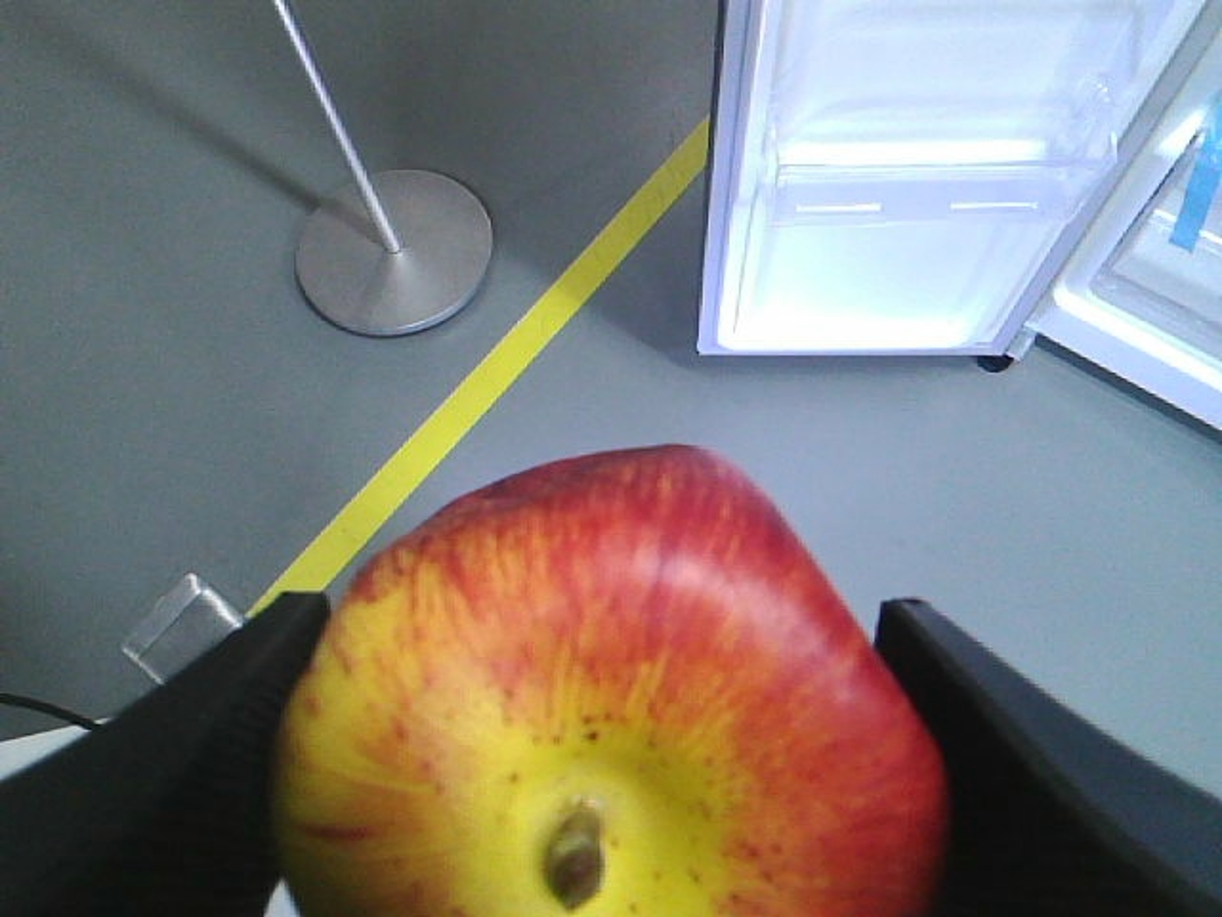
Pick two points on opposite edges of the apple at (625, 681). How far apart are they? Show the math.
Physical size ≈ 6.1 cm
Opposite edges: (300, 681), (894, 681)
Size in pixels = 894 − 300 = 594 px
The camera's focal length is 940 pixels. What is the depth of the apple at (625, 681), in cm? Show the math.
Depth = focal length × physical size ÷ size in pixels = 940 × 6.1 ÷ 594 = 9.7 cm
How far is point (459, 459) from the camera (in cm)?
121.8
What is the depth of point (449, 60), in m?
1.549
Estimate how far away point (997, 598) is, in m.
1.104
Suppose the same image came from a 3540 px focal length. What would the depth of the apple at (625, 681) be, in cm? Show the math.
Depth = focal length × physical size ÷ size in pixels = 3540 × 6.1 ÷ 594 = 36.4 cm
